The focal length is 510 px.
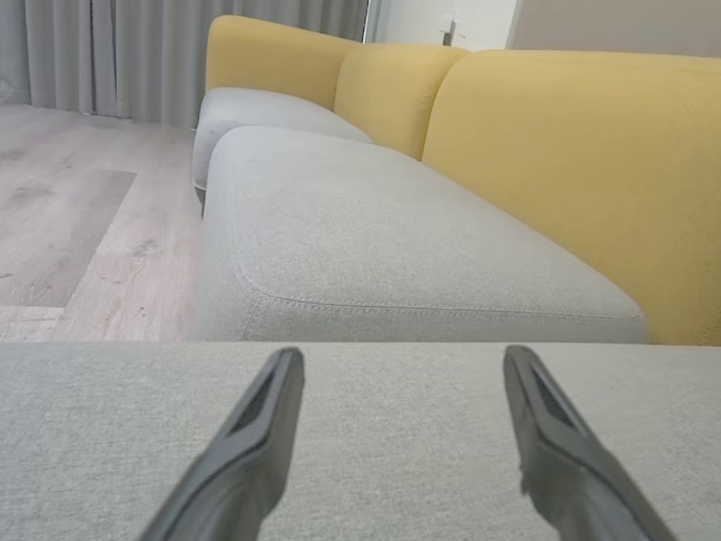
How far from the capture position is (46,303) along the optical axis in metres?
1.07

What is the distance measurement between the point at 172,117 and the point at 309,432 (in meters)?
3.48

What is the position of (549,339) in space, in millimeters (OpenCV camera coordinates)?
(223, 81, 583)

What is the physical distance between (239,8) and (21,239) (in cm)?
242.3

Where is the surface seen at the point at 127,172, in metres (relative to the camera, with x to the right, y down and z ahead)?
(-0.916, -0.381, 2.122)

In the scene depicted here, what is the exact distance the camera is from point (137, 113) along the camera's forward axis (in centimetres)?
331.1

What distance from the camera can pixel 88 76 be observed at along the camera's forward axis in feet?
10.42

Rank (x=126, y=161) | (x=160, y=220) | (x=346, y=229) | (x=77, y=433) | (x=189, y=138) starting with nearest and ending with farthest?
(x=77, y=433), (x=346, y=229), (x=160, y=220), (x=126, y=161), (x=189, y=138)

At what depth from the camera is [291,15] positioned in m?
3.33

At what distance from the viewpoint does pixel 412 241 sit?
638 millimetres

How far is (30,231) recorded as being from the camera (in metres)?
1.41

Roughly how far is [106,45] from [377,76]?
1.97 metres

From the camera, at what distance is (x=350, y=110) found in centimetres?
236.2

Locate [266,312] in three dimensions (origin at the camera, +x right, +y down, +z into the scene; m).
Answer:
(-0.091, 0.042, 0.504)

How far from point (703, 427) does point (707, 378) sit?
11.3 centimetres

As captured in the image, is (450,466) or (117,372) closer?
(450,466)

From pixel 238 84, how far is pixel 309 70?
1.166 ft

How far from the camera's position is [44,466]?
0.20 meters

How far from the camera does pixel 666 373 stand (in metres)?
0.39

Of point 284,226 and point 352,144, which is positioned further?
point 352,144

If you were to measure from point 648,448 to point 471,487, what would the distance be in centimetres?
12.2

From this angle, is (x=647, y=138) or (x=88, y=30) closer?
(x=647, y=138)

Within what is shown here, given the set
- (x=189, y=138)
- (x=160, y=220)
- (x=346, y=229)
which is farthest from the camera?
(x=189, y=138)
